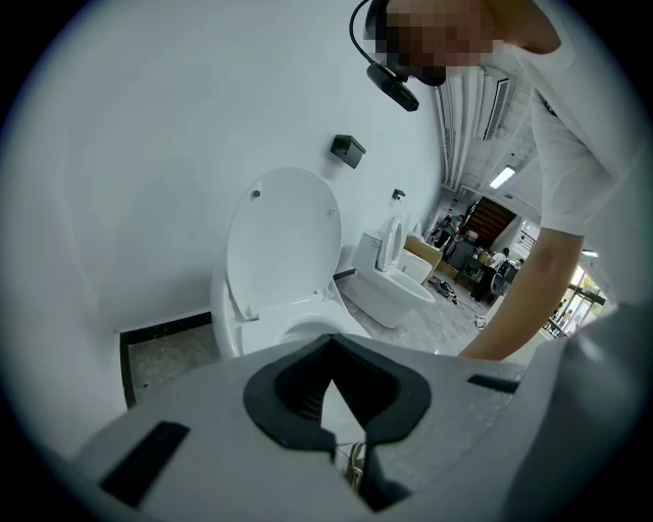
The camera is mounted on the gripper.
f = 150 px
From the camera, how far is the point at [457, 326] (cm)? Leave out the unit. Answer: 171
From the camera, how far is the point at [240, 148] (cm)? Leave out the unit. Answer: 44
From the camera, how far is the lid at [284, 240] (cm)? Leave out the unit. Answer: 42
From the camera, how far is the point at [349, 141] (cm)? Leave out the unit. Answer: 67
From the camera, how far is the point at [312, 126] (cm)? Leave out the unit. Answer: 59
From the camera, how far is the point at [281, 335] (cm)? Leave out the unit. Answer: 38
between the point at [457, 229] and the point at [360, 294] which is further from camera Answer: point at [457, 229]
